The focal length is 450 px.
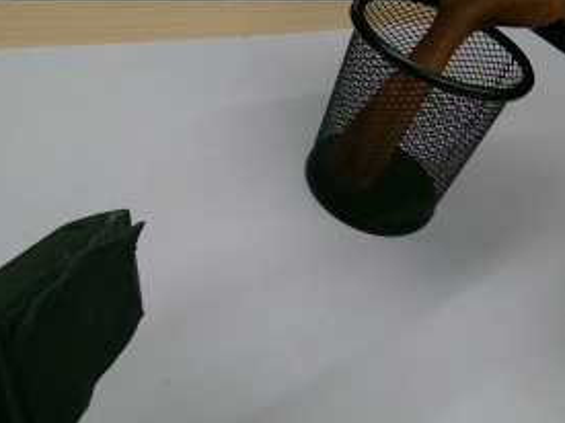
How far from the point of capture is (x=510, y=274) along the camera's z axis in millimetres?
247

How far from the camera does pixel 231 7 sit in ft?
1.413

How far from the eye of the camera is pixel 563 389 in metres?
0.203

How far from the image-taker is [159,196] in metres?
0.230

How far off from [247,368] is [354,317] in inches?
2.21

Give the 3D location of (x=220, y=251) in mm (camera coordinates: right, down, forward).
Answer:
(-29, 19, 215)

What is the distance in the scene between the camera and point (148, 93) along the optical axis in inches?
11.17

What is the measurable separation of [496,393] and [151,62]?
282 millimetres

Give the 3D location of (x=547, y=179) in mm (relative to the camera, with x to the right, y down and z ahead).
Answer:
(202, -25, 322)

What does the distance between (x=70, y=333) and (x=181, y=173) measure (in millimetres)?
182

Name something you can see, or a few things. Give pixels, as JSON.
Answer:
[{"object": "black mesh cup", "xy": [420, 124]}]

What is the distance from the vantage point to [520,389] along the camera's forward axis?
198 mm

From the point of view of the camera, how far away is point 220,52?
1.094 feet

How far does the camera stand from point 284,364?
0.603 ft

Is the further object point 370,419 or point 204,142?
point 204,142

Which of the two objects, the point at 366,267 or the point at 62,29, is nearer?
the point at 366,267

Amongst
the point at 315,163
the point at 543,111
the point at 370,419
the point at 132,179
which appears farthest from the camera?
the point at 543,111

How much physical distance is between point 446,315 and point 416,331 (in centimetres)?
2.2
